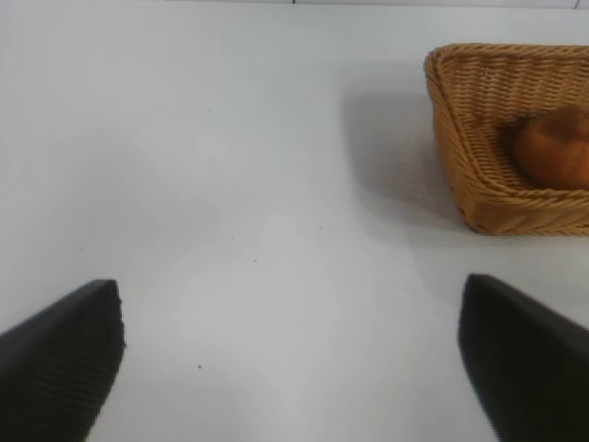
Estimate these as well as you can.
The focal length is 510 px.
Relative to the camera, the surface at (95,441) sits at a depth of 34 cm.
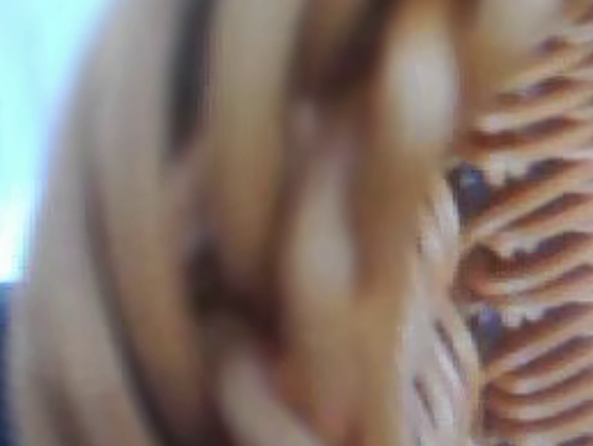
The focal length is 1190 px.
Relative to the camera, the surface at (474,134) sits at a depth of 14 cm.
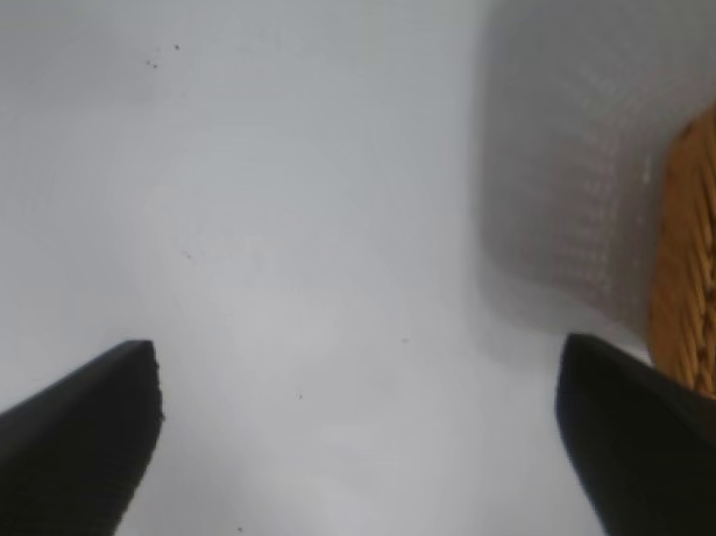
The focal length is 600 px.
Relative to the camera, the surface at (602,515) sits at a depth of 11 cm.
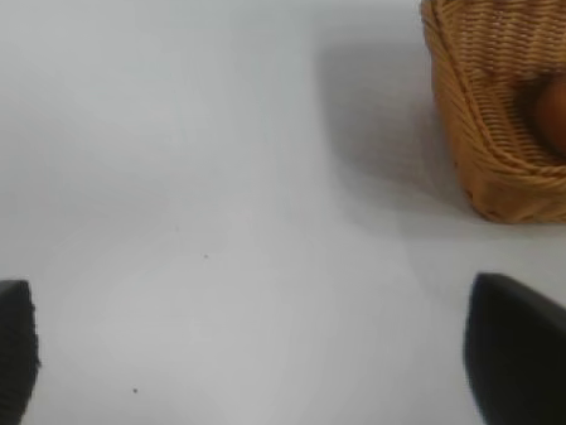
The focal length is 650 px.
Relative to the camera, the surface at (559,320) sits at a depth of 10 cm.
